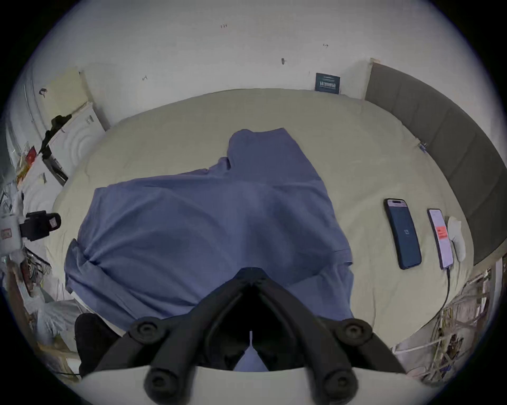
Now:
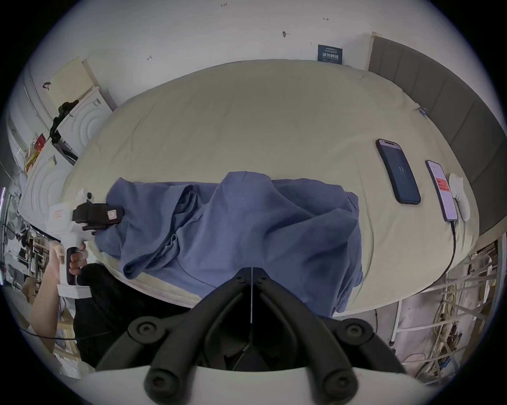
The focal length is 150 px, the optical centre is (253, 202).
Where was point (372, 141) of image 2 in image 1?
[380, 202]
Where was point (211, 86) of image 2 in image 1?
[206, 122]
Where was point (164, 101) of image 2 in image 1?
[156, 134]
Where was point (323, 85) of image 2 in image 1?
[327, 127]
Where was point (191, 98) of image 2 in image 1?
[184, 136]
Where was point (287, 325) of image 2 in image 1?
on the gripper
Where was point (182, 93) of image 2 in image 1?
[175, 127]
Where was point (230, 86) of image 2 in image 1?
[228, 125]
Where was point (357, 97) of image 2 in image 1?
[363, 141]
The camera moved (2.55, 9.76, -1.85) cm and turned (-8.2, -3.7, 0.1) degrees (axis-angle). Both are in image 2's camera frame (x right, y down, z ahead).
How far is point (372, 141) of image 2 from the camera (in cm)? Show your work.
In image 1: (380, 202)
Lens distortion: too large to triangulate
Depth: about 23.8 cm
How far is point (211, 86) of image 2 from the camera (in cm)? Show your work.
In image 1: (206, 122)
Lens distortion: too large to triangulate
Depth: about 44.4 cm
